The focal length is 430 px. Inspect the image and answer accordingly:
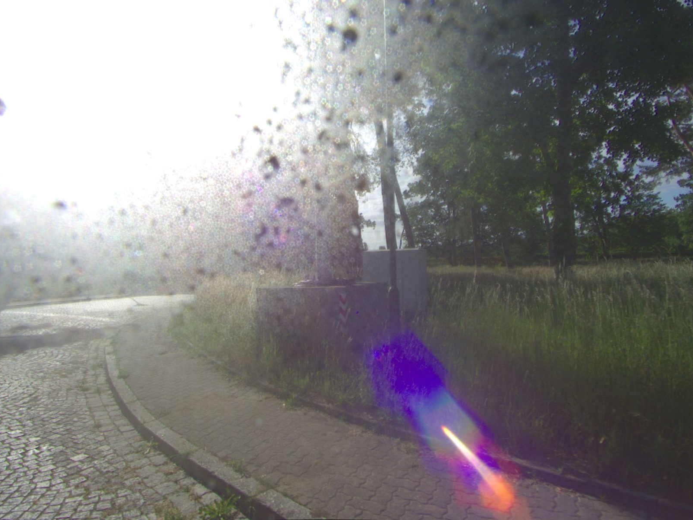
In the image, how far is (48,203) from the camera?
153 ft

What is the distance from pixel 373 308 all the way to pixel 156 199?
4287cm

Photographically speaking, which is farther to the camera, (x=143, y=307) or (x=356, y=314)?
(x=143, y=307)

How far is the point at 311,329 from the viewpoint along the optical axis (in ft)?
17.3

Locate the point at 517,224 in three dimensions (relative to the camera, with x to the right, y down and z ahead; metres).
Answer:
(6.61, -1.33, 16.97)

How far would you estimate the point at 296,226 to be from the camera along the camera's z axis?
2040 centimetres

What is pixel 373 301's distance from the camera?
589 centimetres

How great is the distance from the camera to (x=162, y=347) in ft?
25.6

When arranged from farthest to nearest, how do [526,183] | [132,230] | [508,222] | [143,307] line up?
[132,230]
[508,222]
[143,307]
[526,183]

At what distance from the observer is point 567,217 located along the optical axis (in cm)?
1566

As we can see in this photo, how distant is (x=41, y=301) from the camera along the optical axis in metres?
19.1

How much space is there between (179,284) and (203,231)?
2121cm

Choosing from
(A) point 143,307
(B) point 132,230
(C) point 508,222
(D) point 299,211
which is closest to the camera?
(A) point 143,307

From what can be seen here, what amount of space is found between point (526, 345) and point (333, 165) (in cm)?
326

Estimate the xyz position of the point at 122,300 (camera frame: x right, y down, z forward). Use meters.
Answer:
(-10.40, 1.83, 19.13)

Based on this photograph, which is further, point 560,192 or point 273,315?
point 560,192

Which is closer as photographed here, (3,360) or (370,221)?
(3,360)

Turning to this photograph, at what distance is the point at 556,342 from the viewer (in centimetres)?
487

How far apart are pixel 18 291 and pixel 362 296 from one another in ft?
72.8

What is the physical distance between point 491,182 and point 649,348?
43.7ft

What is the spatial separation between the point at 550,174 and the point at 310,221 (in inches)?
431

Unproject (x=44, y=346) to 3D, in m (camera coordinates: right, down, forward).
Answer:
(-6.38, 1.76, 8.59)

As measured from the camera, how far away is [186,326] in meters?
8.32
